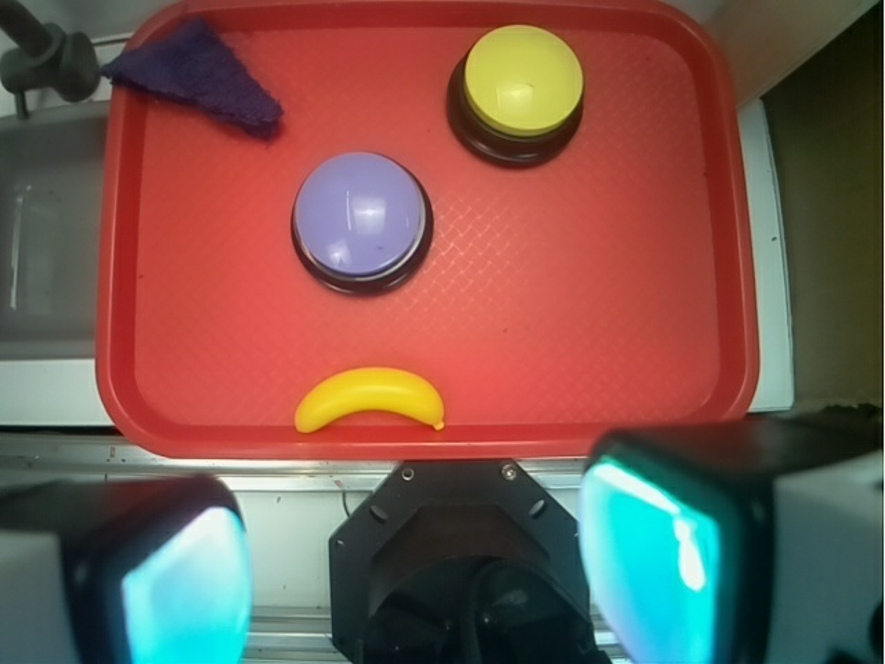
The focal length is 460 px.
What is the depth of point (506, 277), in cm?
28.5
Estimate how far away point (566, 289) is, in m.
0.285
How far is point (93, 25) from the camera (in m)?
0.283
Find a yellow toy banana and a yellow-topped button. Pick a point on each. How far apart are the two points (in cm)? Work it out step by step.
Yellow toy banana: at (367, 399), depth ~ 25.9 cm
Yellow-topped button: at (520, 90), depth ~ 25.8 cm
Difference across the image ~ 19.8 cm
Depth difference = 25.9 - 25.8 = 0.1 cm
Straight-line distance = sqrt(difference across the image**2 + depth difference**2) = sqrt(19.8**2 + 0.1**2) = 19.8 cm
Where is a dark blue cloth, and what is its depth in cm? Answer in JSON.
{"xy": [194, 74], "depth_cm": 27.4}
